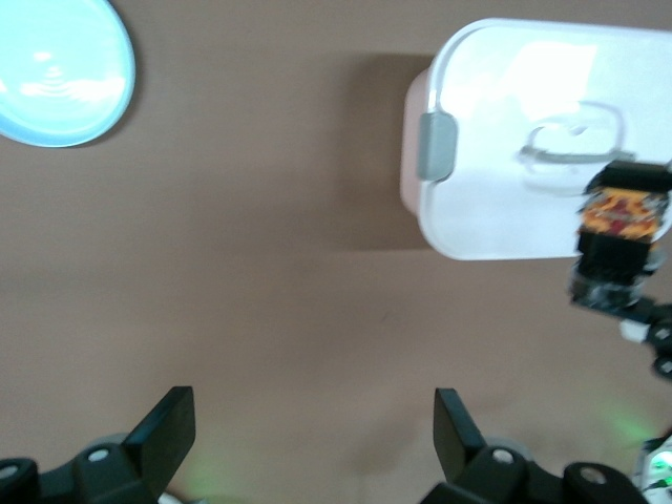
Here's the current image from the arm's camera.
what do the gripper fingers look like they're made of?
They look like black plastic, with metal screws at the joints.
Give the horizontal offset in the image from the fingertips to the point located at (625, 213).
Right: 0.229m
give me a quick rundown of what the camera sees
A plain brownish surface with a light blue round item at the top left and a pale lidded container at the top right. Two black gripper fingers come in from the bottom edge. Another dark mechanical piece with an orange patterned band sticks in from the right.
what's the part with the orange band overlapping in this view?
It overlaps the lower right part of the pale lidded container.
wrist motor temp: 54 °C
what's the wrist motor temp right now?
54 °C
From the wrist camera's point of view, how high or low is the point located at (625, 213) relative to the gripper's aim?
Up: 0.082m
